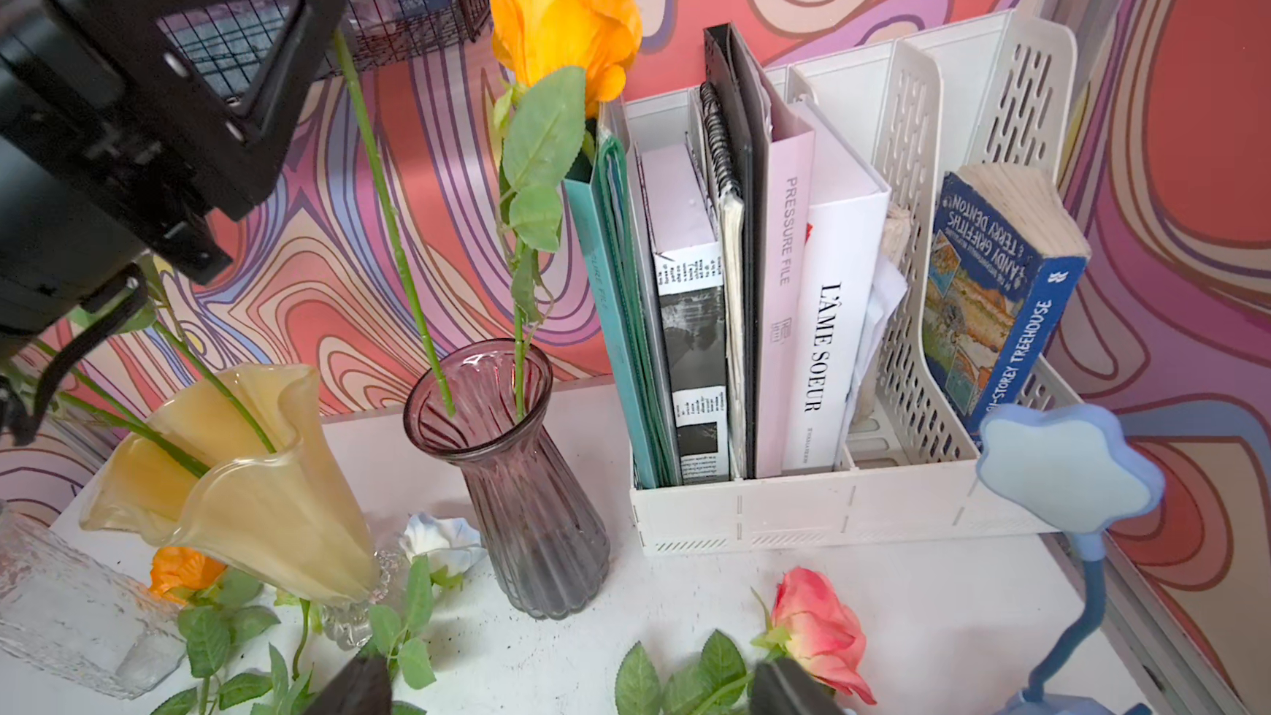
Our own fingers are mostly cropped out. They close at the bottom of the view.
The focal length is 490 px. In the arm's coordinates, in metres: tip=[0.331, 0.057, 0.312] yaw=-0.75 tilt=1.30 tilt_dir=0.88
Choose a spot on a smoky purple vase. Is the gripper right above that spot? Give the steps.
Smoky purple vase: pixel (525, 502)
Going straight down, the gripper lands: below the picture
Offset right in the picture ≈ -0.074 m
Offset up in the picture ≈ 0.175 m
Picture right, in the arm's axes = (cos(yaw), sin(yaw)) = (cos(-0.75), sin(-0.75)) = (0.732, -0.682)
Picture up, in the arm's axes = (-sin(yaw), cos(yaw)) = (0.682, 0.732)
Move = offset right × picture right + offset up × picture up = -0.074 × (0.732, -0.682) + 0.175 × (0.682, 0.732) = (0.065, 0.179) m
New position = tip + move = (0.331, 0.057) + (0.065, 0.179) = (0.396, 0.236) m
Distance to move = √(0.065² + 0.179²) = 0.190 m
Lined up (within 0.02 m)? 0.190 ≥ 0.02, so no
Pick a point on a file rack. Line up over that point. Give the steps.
File rack: pixel (812, 502)
Going straight down, the gripper lands: below the picture
Offset right in the picture ≈ 0.134 m
Offset up in the picture ≈ 0.199 m
Picture right, in the arm's axes = (cos(yaw), sin(yaw)) = (cos(-0.75), sin(-0.75)) = (0.732, -0.682)
Picture up, in the arm's axes = (-sin(yaw), cos(yaw)) = (0.682, 0.732)
Move = offset right × picture right + offset up × picture up = 0.134 × (0.732, -0.682) + 0.199 × (0.682, 0.732) = (0.234, 0.054) m
New position = tip + move = (0.331, 0.057) + (0.234, 0.054) = (0.565, 0.111) m
Distance to move = √(0.234² + 0.054²) = 0.240 m
Already lined up (within 0.02 m)? 0.240 ≥ 0.02, so no
